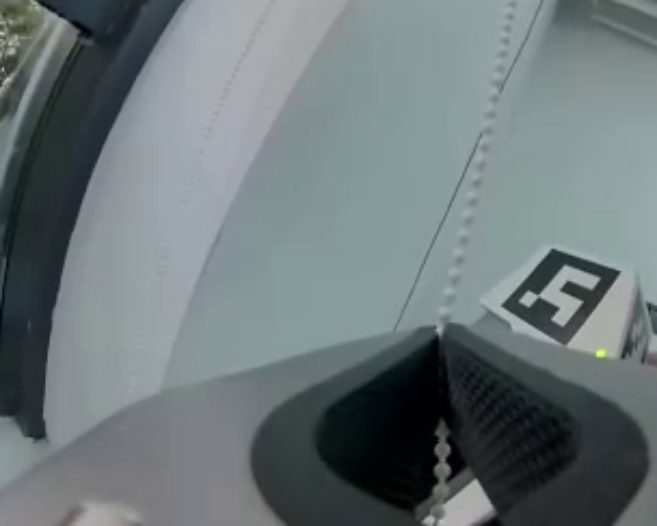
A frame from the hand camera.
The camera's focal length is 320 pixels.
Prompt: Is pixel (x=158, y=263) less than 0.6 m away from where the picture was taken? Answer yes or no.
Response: yes

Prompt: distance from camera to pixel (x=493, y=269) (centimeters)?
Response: 152 cm

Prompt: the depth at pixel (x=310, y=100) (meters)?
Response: 0.24 m

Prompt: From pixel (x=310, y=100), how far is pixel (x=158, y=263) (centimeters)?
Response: 19 cm

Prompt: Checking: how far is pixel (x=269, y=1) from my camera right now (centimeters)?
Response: 24 cm

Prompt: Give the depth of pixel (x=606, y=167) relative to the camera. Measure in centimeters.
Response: 123 cm

